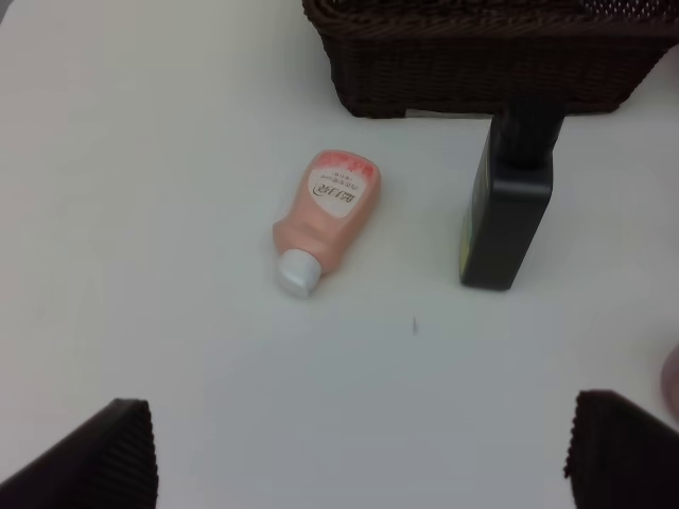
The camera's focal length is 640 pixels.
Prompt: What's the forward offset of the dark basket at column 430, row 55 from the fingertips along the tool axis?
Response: 38.5 centimeters.

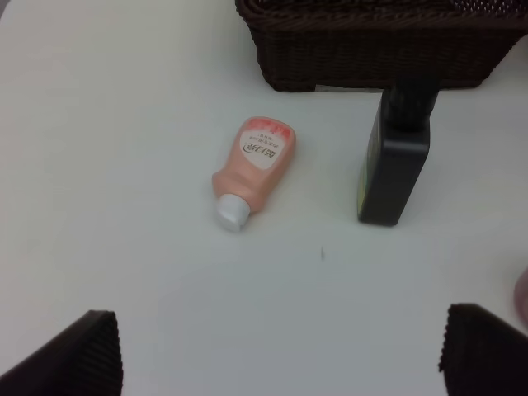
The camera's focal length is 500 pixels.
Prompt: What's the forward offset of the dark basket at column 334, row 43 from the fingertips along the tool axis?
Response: 38.5 centimeters.

